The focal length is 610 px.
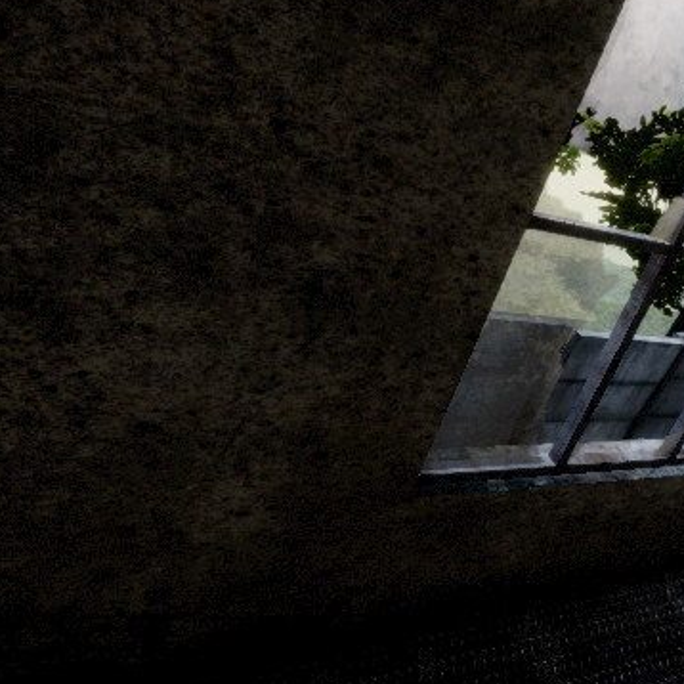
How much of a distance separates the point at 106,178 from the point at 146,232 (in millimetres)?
182

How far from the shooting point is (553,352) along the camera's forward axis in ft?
33.3

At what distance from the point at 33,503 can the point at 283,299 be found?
1007mm

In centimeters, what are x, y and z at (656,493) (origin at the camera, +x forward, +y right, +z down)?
(366, 186, 88)

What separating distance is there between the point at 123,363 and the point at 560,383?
9.56 m

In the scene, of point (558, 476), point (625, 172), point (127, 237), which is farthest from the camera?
point (625, 172)

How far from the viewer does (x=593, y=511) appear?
348 cm

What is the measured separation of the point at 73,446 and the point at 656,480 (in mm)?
3099

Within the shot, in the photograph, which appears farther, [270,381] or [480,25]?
[270,381]

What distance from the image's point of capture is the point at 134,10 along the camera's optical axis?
138 centimetres

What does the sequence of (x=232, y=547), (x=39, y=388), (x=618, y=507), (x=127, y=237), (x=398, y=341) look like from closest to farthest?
(x=127, y=237) < (x=39, y=388) < (x=398, y=341) < (x=232, y=547) < (x=618, y=507)

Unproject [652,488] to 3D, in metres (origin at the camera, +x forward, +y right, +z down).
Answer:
(3.60, 1.81, 0.83)

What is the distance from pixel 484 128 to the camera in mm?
1873

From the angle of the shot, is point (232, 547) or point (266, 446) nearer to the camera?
point (266, 446)

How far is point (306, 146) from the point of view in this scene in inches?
67.3

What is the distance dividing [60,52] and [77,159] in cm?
26

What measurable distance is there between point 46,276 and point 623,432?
1238 cm

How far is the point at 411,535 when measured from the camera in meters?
2.96

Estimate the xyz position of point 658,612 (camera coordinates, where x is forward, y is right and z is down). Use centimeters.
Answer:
(400, 199, 167)

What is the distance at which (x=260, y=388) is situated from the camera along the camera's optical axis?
7.08ft

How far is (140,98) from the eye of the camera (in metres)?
1.50

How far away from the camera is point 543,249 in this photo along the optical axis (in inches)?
1130

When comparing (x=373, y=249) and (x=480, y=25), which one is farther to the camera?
(x=373, y=249)
